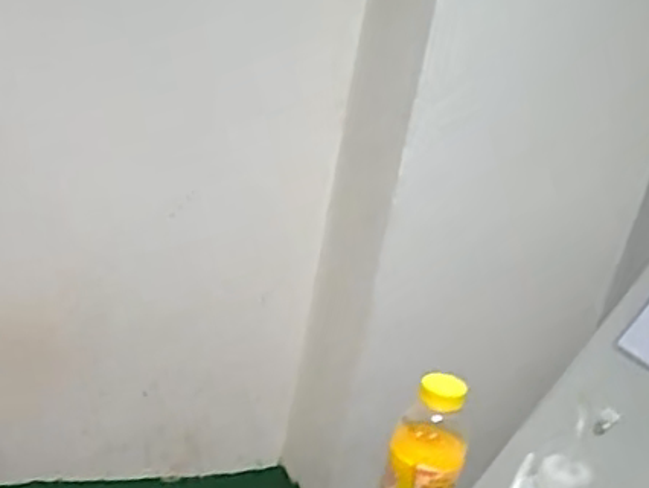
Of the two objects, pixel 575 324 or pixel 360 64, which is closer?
pixel 360 64

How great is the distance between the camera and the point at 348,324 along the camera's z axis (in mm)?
1904

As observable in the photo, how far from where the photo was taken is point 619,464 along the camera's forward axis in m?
1.063

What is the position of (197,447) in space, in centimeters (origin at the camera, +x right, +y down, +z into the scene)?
(-30.3, 48.7, 199.6)

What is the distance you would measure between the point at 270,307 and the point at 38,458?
65.9cm

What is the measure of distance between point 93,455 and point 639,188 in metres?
1.297

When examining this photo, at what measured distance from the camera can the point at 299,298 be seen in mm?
1937

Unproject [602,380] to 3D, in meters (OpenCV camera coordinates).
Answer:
(0.354, 0.179, 1.150)

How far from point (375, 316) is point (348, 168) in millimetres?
337

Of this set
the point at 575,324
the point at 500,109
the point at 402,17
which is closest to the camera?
the point at 402,17

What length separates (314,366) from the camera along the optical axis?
77.23 inches

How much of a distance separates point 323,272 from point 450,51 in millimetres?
576

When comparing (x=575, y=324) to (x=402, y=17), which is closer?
(x=402, y=17)

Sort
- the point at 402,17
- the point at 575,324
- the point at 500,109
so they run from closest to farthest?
the point at 402,17, the point at 500,109, the point at 575,324

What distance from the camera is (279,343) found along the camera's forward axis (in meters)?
1.972

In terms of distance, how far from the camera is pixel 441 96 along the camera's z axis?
1.593 metres

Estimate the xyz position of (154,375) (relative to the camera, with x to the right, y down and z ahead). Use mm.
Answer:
(-392, 304, 1931)

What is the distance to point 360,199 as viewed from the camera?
5.795 ft

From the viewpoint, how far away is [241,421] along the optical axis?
1.997 metres

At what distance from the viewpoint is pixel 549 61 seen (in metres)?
1.649

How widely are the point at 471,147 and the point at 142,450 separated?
1005 mm

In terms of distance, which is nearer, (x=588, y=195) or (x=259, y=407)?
(x=588, y=195)

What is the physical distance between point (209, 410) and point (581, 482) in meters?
1.339
